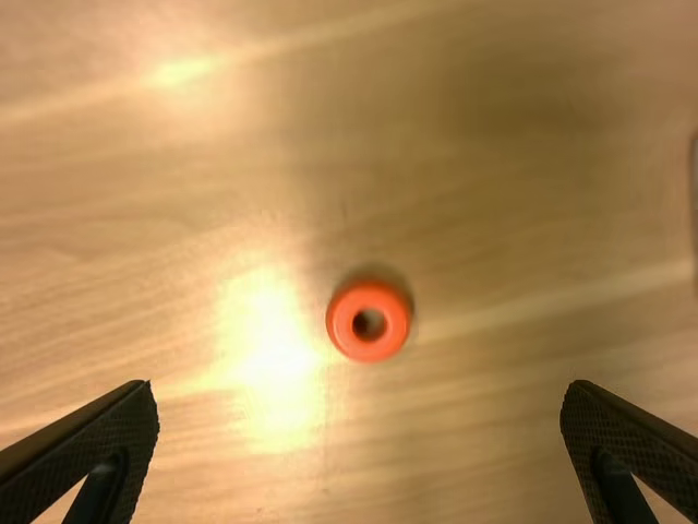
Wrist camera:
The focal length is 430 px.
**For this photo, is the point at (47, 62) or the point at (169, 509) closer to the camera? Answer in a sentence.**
That would be the point at (47, 62).

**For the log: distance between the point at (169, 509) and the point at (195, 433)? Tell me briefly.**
Roughly 5.1 cm in a straight line.

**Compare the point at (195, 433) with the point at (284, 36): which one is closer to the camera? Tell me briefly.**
the point at (284, 36)

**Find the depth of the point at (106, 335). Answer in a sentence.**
That's 22.9 cm.

